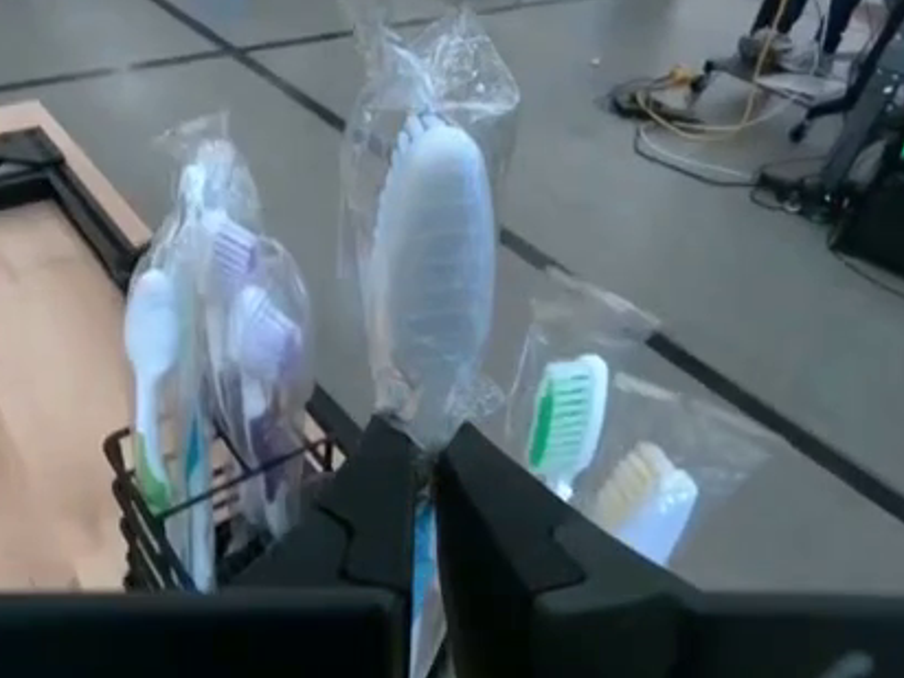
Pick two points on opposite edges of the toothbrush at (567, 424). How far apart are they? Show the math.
True span ≈ 1.5 cm
Opposite edges: (534, 418), (601, 431)
Span in the image = √((601 - 534)² + (431 - 418)²) = 68 px
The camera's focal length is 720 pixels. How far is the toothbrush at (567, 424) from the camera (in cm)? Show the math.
Distance = focal length × true span / span in the image = 720 × 1.5 / 68 = 15.9 cm
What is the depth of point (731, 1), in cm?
440.3
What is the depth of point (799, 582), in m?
1.31
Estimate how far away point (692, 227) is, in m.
2.29
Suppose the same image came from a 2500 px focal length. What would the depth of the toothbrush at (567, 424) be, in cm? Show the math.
Distance = focal length × true span / span in the image = 2500 × 1.5 / 68 = 55.1 cm
